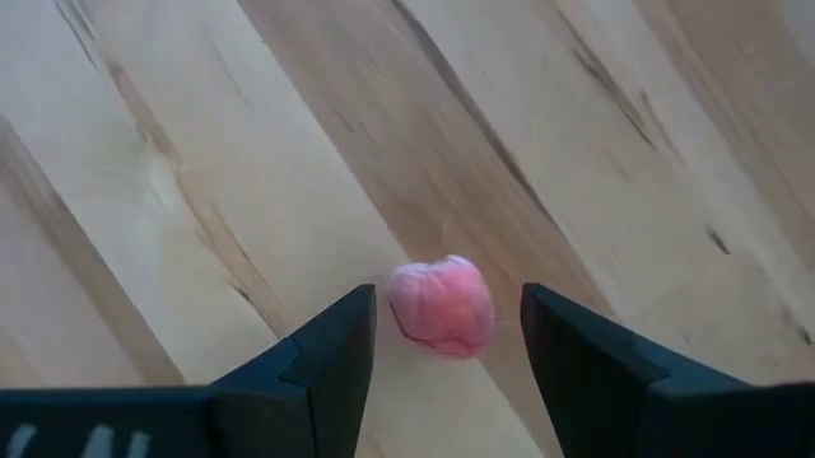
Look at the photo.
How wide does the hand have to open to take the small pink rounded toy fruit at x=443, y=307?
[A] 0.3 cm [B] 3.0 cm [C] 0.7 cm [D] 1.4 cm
B
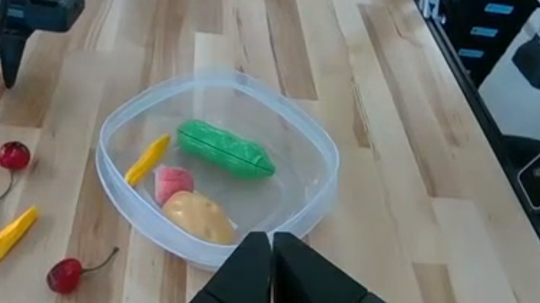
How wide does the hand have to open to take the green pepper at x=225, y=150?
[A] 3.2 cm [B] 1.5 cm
A
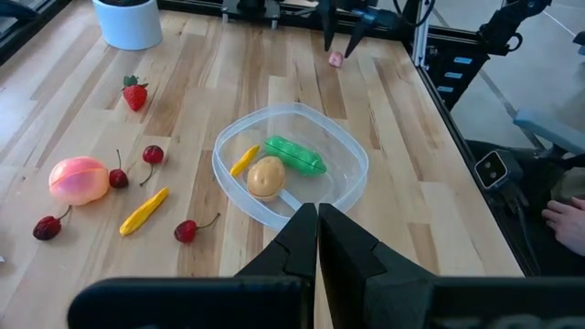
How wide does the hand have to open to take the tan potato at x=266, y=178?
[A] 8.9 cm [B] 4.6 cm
B
